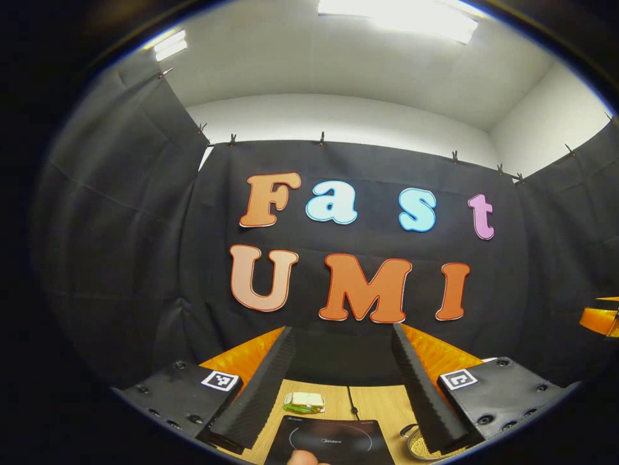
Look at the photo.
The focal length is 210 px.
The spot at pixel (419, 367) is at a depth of 7.3 centimetres.
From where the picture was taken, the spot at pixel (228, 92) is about 204.2 centimetres away.
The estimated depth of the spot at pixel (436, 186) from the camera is 81.4 centimetres.
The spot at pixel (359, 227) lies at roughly 81.6 centimetres from the camera.
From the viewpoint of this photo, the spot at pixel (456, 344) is 60.2 centimetres away.
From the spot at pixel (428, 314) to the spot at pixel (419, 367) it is 81.5 centimetres.
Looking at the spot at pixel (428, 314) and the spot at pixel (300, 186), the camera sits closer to the spot at pixel (428, 314).
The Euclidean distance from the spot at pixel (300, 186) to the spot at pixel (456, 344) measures 109.3 centimetres.
